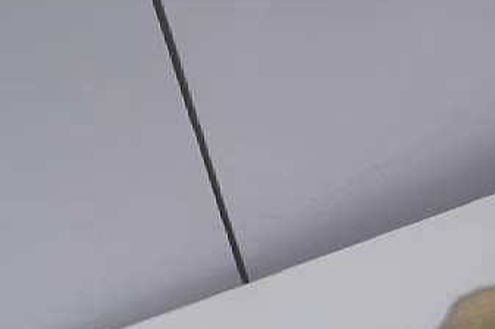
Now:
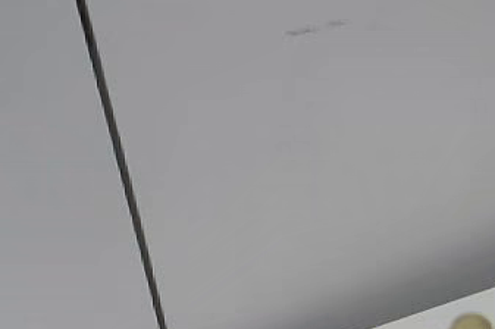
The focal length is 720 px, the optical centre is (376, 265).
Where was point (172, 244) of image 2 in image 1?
[227, 133]
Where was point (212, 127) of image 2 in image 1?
[258, 3]
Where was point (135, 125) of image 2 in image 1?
[180, 4]
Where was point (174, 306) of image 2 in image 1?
[234, 198]
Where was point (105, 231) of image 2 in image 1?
[159, 120]
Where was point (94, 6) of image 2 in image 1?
out of view
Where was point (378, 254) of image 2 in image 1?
[439, 138]
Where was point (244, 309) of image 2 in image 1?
[304, 199]
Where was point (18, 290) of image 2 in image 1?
[80, 184]
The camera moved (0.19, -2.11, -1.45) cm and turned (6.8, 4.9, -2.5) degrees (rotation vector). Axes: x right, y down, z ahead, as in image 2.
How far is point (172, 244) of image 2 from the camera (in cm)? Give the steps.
Same point in image 1: (227, 133)
Lens distortion: small
With the camera's turn undone = (227, 133) rotated by (-6.8, -4.9, 2.5) degrees = (168, 210)
Disparity in y = 210 - 244 = -34 px
Pixels from centre = 210 - 265 = -55 px
Depth = (focal length × move down - pixels from centre × move ahead) / disparity = (720 × (-2.11) - (-55) × (-1.45)) / (-34) = (-1519.2 - 79.75) / (-34) = -1598.95 / (-34) = 47.0 cm
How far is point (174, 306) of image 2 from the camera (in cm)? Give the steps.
Same point in image 1: (234, 198)
Lens distortion: small
With the camera's turn undone = (234, 198) rotated by (-6.8, -4.9, 2.5) degrees = (171, 276)
Disparity in y = 276 - 306 = -30 px
Pixels from centre = 276 - 265 = 11 px
Depth = (focal length × move down - pixels from centre × move ahead) / disparity = (720 × (-2.11) - 11 × (-1.45)) / (-30) = (-1519.2 - (-15.95)) / (-30) = -1503.25 / (-30) = 50.1 cm
